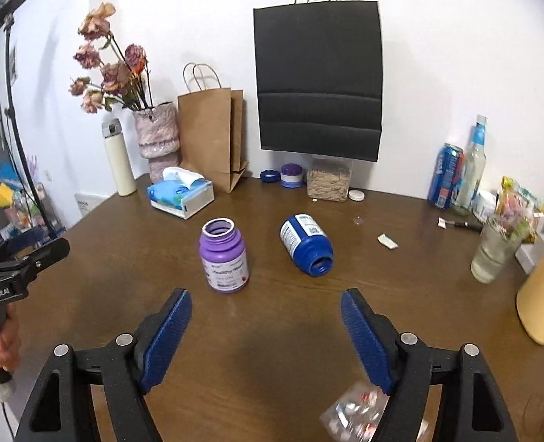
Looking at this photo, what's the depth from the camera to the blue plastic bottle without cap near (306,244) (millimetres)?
345mm
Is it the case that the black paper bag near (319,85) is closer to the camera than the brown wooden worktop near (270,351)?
no
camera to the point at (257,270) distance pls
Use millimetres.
374mm
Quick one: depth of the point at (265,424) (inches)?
7.2in
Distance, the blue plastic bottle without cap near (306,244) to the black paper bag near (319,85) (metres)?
0.290m
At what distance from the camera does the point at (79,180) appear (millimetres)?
986mm
